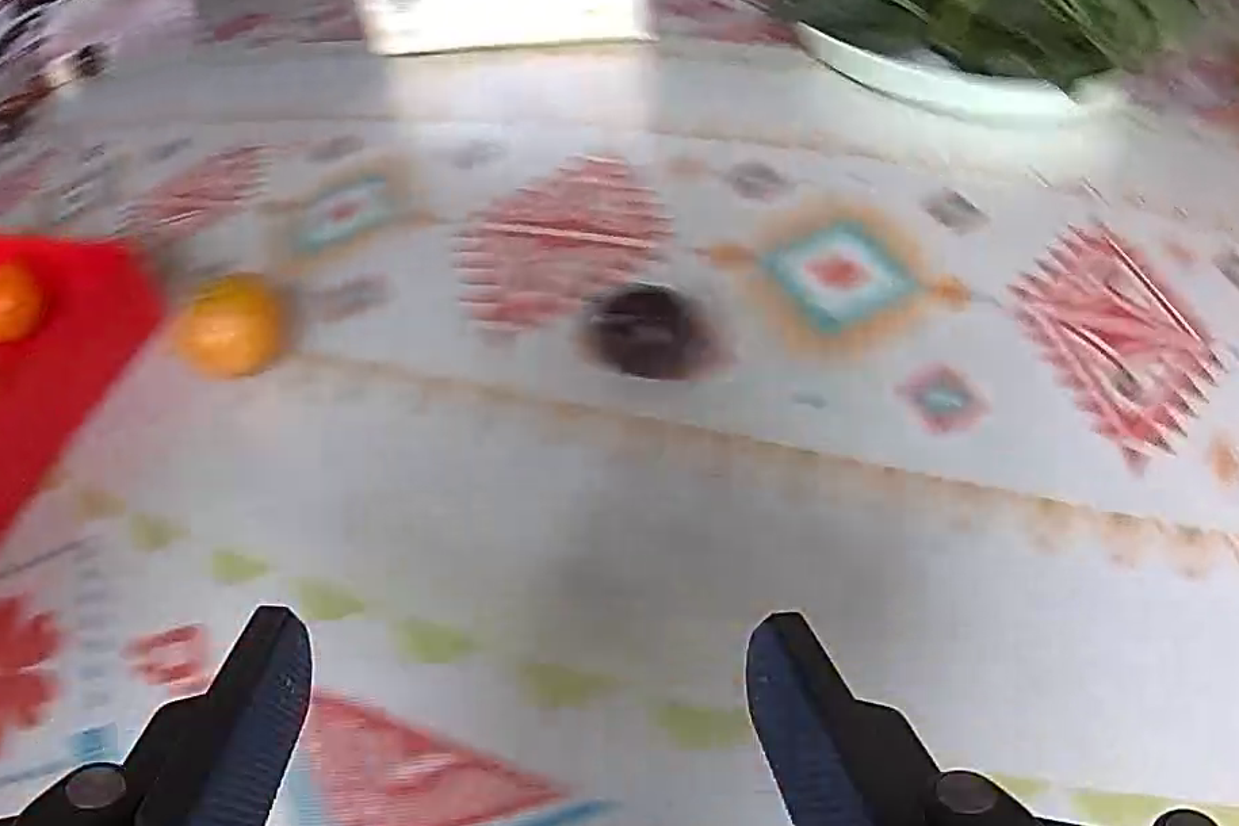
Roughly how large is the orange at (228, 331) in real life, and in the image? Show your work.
Real size ≈ 3.0 cm
Opposite edges: (228, 276), (228, 375)
Size in the image = 375 - 276 = 99 px
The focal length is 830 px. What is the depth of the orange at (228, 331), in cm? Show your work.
Depth = focal length * real size / size in the image = 830 * 3.0 / 99 = 25.2 cm
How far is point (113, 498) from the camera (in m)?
0.229
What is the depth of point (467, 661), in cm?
17.6
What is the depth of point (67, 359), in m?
0.243
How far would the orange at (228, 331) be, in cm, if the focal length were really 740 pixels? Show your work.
Depth = focal length * real size / size in the image = 740 * 3.0 / 99 = 22.4 cm
